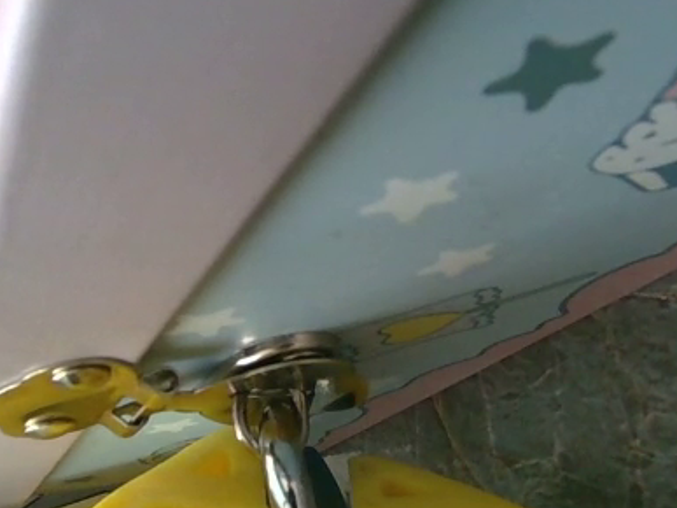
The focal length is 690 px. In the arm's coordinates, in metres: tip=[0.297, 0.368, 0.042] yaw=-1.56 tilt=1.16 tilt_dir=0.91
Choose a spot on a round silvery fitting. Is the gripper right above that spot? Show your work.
Round silvery fitting: at (291, 366)
Going straight down, the gripper lands at: (484, 462)
Gap right in the image ≈ 0.017 m, after correcting for the viewing angle (in raw pixels, the point is left of the landing spot)
Gap up in the image ≈ 0.017 m
Image right, in the arm's axes = (cos(yaw), sin(yaw)) = (cos(-1.56), sin(-1.56)) = (0.011, -1.000)
Image up, in the arm's axes = (-sin(yaw), cos(yaw)) = (1.000, 0.011)
Move = gap right × image right + gap up × image up = 0.017 × (0.011, -1.000) + 0.017 × (1.000, 0.011) = (0.017, -0.017) m
Goal = tip + move = (0.297, 0.368) + (0.017, -0.017) = (0.314, 0.351) m
Distance to move = √(0.017² + (-0.017)²) = 0.024 m
Lined up (within 0.02 m)? 0.024 ≥ 0.02, so no
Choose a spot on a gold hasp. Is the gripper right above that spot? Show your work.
Gold hasp: at (63, 396)
Going straight down, the gripper lands at: (484, 462)
Gap right in the image ≈ 0.006 m, after correcting for the viewing angle (in raw pixels, the point is left of the landing spot)
Gap up in the image ≈ 0.014 m
Image right, in the arm's axes = (cos(yaw), sin(yaw)) = (cos(-1.56), sin(-1.56)) = (0.011, -1.000)
Image up, in the arm's axes = (-sin(yaw), cos(yaw)) = (1.000, 0.011)
Move = gap right × image right + gap up × image up = 0.006 × (0.011, -1.000) + 0.014 × (1.000, 0.011) = (0.014, -0.006) m
Goal = tip + move = (0.297, 0.368) + (0.014, -0.006) = (0.311, 0.362) m
Distance to move = √(0.014² + (-0.006)²) = 0.015 m
Lined up (within 0.02 m)? 0.015 < 0.02, so yes
